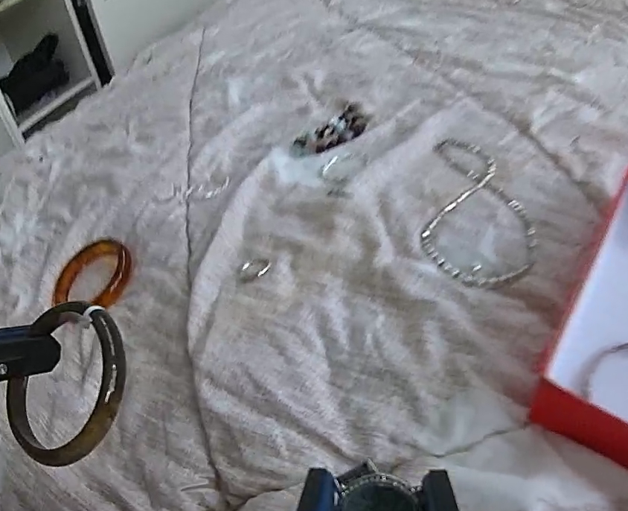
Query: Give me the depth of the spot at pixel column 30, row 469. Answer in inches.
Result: 8.6 in
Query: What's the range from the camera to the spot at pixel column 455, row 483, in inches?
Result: 6.2 in
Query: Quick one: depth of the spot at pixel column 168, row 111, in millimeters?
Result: 590 mm
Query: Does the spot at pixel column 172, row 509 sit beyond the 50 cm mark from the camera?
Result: no
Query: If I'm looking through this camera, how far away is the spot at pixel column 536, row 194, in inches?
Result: 11.4 in
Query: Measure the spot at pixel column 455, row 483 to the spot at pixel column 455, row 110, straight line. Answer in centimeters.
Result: 34.0 cm
